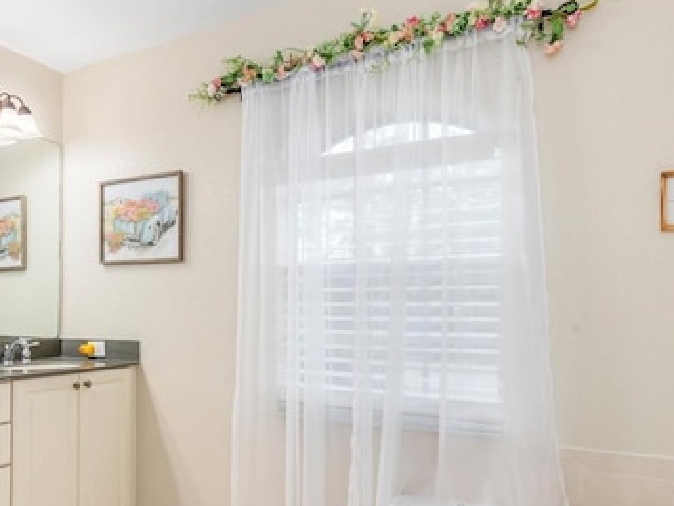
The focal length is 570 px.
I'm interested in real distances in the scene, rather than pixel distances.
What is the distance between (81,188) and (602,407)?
2.64 metres

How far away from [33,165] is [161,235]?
34.6 inches

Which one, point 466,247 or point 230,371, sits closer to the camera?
point 466,247

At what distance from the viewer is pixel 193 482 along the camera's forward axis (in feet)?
8.66

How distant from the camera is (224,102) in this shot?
8.94 feet

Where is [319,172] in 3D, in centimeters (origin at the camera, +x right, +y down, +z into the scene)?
(-8, -33, 242)

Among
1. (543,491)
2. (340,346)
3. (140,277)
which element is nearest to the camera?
(543,491)

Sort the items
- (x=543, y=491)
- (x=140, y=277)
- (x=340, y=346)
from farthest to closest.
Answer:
(x=140, y=277) → (x=340, y=346) → (x=543, y=491)

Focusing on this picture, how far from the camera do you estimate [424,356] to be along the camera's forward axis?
2182 mm

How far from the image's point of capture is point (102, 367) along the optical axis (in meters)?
2.58

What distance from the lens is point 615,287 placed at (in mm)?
2045

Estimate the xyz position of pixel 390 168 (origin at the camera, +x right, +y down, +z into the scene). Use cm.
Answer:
(19, -32, 230)

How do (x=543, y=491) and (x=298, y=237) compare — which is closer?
(x=543, y=491)

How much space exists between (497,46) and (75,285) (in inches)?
91.0

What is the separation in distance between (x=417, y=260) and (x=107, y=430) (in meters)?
1.67

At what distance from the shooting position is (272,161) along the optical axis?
2530mm

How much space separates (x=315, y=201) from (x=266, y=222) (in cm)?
25

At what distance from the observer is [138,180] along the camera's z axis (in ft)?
9.37

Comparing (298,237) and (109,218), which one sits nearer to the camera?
(298,237)

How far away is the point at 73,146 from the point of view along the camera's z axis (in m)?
3.08

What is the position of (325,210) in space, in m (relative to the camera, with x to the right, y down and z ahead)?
(-0.06, -0.17, 2.40)

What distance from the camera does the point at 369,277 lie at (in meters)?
2.28

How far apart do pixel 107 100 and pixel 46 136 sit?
16.1 inches
